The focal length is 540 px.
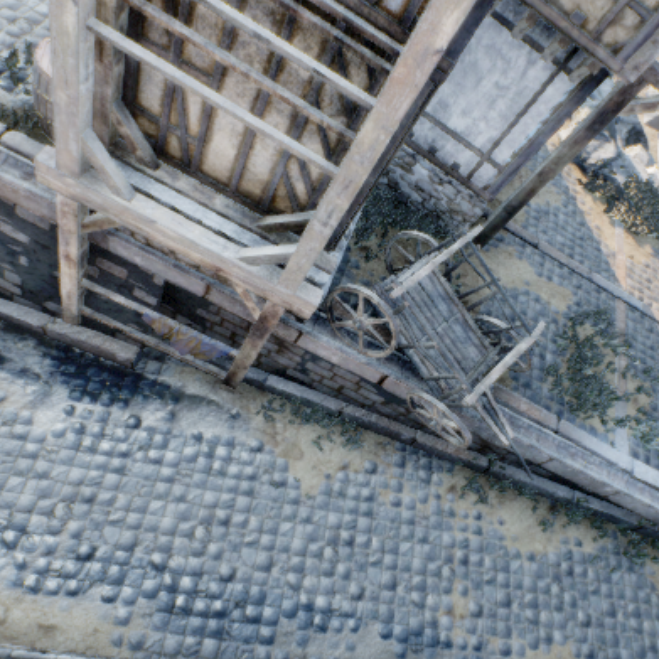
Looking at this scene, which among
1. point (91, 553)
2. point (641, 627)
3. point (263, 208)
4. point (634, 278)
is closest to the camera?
point (263, 208)

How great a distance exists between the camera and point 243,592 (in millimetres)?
8064

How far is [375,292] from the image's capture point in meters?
7.64

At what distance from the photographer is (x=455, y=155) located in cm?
898

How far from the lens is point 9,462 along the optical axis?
8.42 metres

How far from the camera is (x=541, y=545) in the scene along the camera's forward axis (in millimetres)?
9245

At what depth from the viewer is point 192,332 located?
855cm

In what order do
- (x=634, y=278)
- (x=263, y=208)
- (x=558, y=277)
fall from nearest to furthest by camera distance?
(x=263, y=208) → (x=558, y=277) → (x=634, y=278)

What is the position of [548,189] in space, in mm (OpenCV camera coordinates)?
(5110, -3229, 12119)

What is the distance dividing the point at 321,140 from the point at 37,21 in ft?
18.7

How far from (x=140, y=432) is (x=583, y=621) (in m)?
8.04

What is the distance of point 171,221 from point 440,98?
4639 millimetres

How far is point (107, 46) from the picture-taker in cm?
565

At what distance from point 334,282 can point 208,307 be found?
200 centimetres

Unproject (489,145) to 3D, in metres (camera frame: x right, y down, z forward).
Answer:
(2.63, -2.97, 8.60)

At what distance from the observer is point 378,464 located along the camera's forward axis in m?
9.45

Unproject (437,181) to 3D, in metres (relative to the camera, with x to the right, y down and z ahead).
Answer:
(1.90, -2.56, 9.25)

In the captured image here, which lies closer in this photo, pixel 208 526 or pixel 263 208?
pixel 263 208

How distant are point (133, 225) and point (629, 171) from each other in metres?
12.7

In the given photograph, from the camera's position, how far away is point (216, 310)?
8592 millimetres

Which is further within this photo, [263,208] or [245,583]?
[245,583]

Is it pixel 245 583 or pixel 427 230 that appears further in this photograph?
pixel 427 230

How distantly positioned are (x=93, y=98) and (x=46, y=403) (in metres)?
4.97
